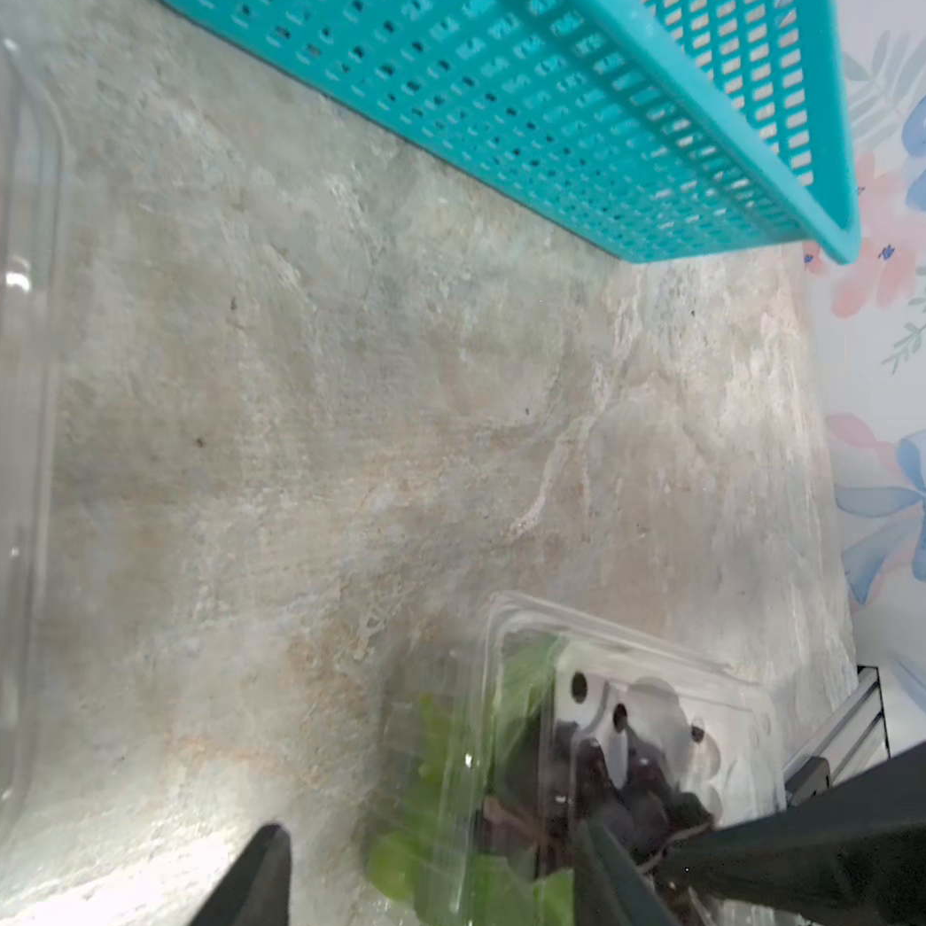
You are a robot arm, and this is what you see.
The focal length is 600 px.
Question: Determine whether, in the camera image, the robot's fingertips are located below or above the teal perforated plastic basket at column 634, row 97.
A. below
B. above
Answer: A

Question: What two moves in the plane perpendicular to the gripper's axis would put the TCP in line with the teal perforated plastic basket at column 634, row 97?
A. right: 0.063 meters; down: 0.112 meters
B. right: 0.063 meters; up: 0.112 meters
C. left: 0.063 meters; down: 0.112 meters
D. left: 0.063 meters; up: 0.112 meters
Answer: B

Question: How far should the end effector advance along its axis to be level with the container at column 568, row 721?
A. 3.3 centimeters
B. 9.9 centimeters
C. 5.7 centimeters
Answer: C

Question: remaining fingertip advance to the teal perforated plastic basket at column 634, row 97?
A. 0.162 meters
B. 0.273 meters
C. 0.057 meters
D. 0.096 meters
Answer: A

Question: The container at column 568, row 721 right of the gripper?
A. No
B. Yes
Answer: B

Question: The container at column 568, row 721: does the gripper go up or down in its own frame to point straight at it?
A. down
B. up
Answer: A

